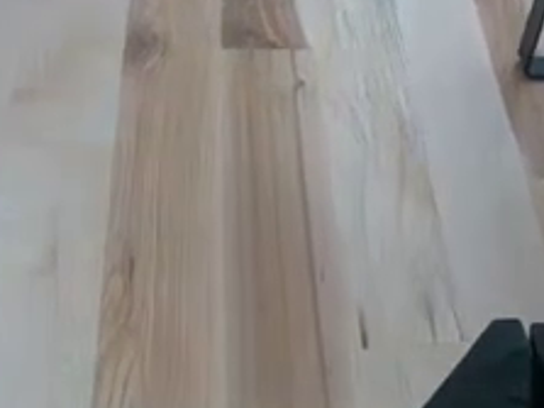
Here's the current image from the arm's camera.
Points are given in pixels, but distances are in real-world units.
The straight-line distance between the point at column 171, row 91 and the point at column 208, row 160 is 4 cm.
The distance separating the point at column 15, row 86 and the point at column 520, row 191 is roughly 22 cm.
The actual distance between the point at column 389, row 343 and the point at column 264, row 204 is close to 8 cm.
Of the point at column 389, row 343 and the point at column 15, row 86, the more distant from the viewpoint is the point at column 15, row 86.
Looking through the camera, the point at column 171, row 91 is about 37 cm away.
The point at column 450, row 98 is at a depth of 37 cm.
